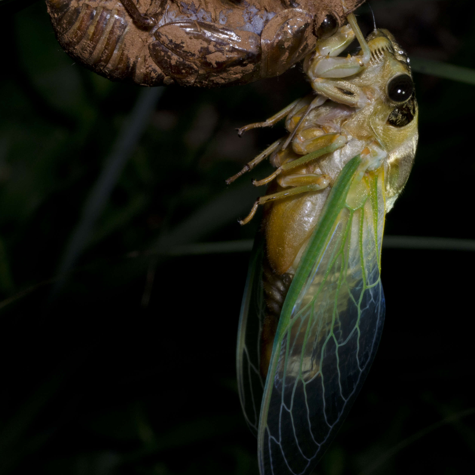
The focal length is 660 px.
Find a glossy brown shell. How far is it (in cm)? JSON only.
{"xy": [190, 31], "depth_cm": 5.5}
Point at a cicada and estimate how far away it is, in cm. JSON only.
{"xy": [321, 249], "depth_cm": 6.9}
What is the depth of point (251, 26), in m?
0.057
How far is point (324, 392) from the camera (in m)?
0.074
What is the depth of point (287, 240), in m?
0.075
